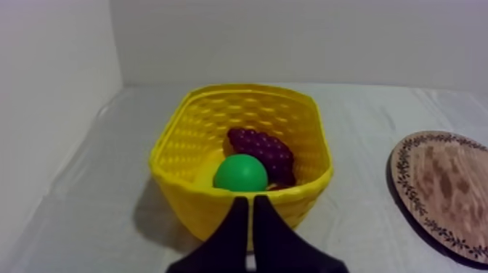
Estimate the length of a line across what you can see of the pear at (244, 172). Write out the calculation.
True size: about 6.6 cm
Opposite edges: (216, 172), (266, 172)
Size in pixels = 266 - 216 = 50 px
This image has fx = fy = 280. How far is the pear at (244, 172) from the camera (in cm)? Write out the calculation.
Depth = focal length * true size / size in pixels = 280 * 6.6 / 50 = 37.0 cm
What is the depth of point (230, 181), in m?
0.345
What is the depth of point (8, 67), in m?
0.320
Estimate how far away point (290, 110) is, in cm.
43.4
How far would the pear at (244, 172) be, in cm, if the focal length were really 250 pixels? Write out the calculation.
Depth = focal length * true size / size in pixels = 250 * 6.6 / 50 = 33.0 cm
